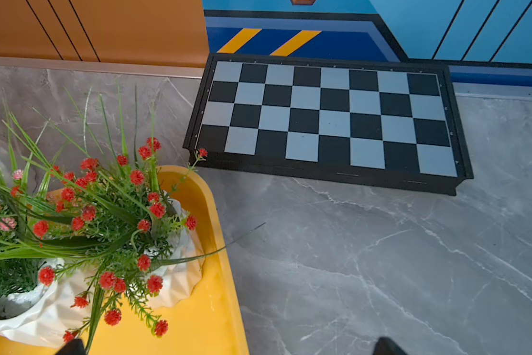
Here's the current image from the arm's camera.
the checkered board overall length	31.6 centimeters.
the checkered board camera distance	38.4 centimeters.
